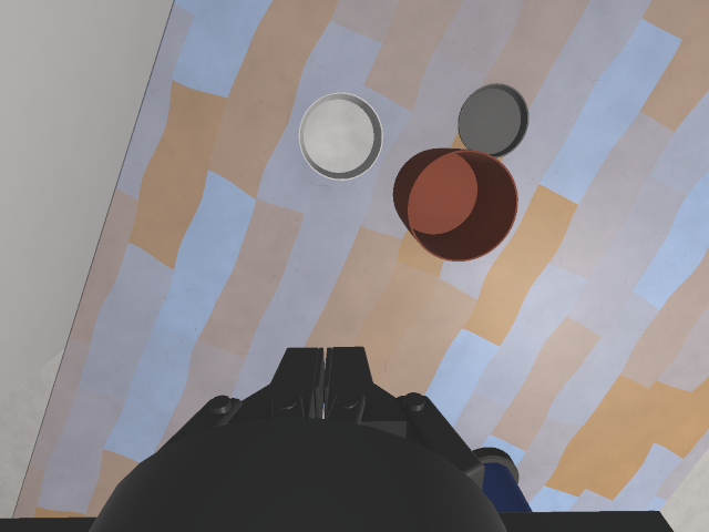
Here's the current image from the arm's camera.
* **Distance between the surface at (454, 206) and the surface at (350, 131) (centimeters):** 15.0
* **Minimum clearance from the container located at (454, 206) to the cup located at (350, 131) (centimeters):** 3.6
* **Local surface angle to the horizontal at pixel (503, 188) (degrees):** 90
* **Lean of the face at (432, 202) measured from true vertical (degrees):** 90
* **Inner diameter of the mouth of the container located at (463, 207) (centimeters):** 10.2
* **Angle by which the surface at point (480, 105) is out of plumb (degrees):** 90
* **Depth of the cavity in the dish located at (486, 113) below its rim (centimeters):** 1.1
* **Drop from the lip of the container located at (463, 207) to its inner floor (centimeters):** 10.3
